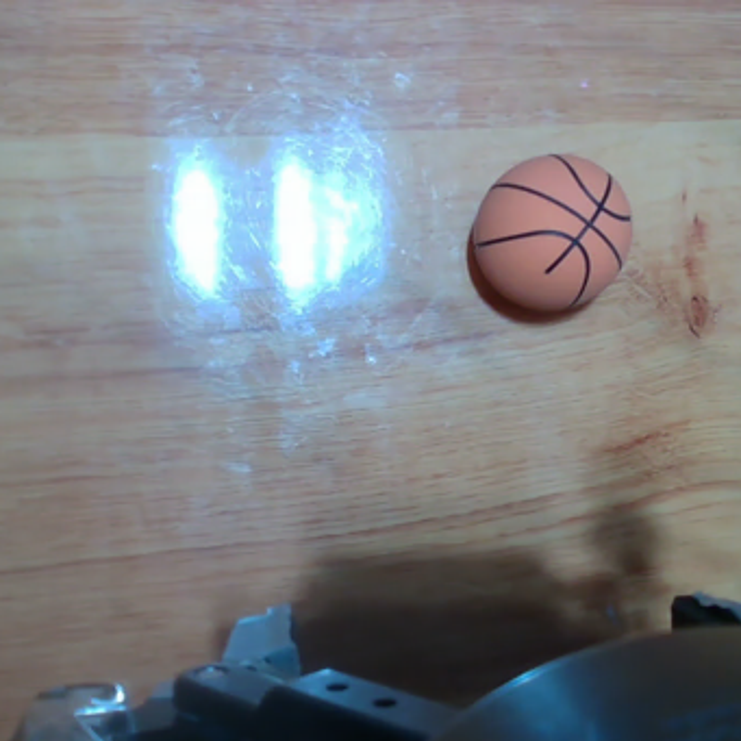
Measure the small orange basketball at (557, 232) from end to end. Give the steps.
Actual span ≈ 5.8 cm
Endpoints: (474, 232), (631, 232)
Apparent span = 631 - 474 = 157 px
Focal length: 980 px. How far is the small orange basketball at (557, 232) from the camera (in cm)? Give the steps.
Depth = focal length * actual span / apparent span = 980 * 5.8 / 157 = 36.2 cm
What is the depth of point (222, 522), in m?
0.428
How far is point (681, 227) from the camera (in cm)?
42.3
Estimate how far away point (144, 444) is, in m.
0.427
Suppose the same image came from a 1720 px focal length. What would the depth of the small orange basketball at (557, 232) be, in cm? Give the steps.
Depth = focal length * actual span / apparent span = 1720 * 5.8 / 157 = 63.5 cm
